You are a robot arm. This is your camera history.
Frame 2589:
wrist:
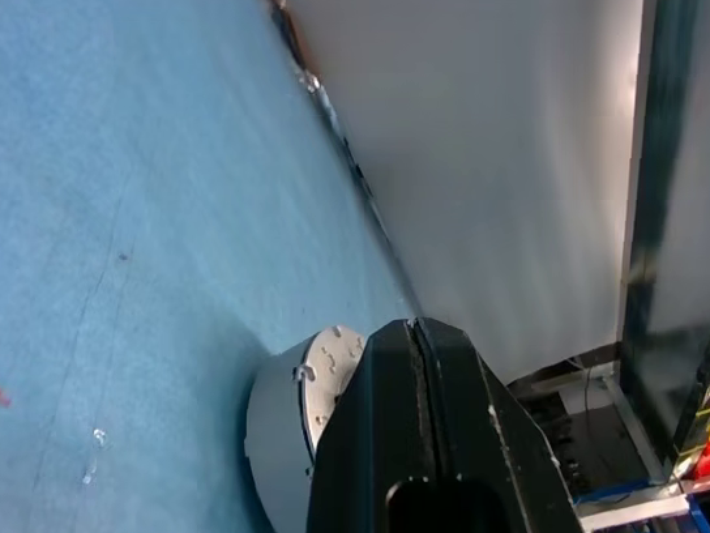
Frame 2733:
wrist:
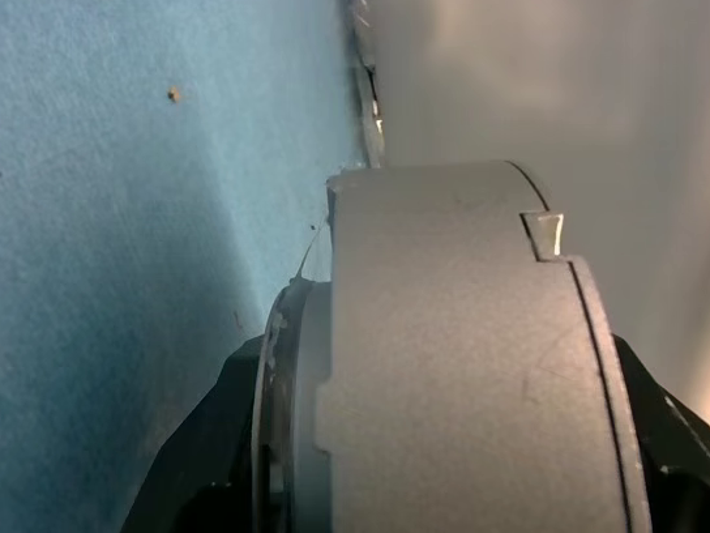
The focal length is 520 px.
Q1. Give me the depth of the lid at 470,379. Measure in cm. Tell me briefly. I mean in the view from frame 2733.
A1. 6.0 cm.

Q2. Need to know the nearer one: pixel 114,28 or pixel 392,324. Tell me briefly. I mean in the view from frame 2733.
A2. Pixel 392,324 is closer to the camera.

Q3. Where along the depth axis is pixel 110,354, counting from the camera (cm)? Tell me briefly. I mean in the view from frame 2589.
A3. Its depth is about 16.3 cm.

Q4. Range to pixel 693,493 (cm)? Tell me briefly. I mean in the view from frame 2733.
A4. Somewhere near 6.2 cm.

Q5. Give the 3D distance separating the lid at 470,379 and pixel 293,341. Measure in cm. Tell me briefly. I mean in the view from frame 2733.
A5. They're about 2.4 cm apart.

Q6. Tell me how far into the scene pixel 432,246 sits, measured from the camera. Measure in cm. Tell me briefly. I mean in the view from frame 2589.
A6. Approximately 81.8 cm.

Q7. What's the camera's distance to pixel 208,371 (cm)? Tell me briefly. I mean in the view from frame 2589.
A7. The camera is 21.4 cm from pixel 208,371.

